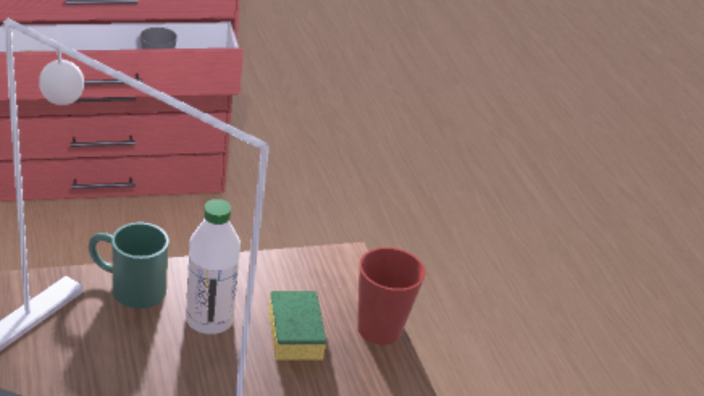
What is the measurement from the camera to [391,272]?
1.324 m

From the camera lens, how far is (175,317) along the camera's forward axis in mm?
1301

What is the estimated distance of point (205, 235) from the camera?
3.988 feet

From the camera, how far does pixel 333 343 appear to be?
130.5 centimetres

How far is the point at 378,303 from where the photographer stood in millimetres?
1267

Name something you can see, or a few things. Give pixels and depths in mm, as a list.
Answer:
- sponge (296,325): 1274 mm
- cup (383,303): 1265 mm
- ball (62,83): 1007 mm
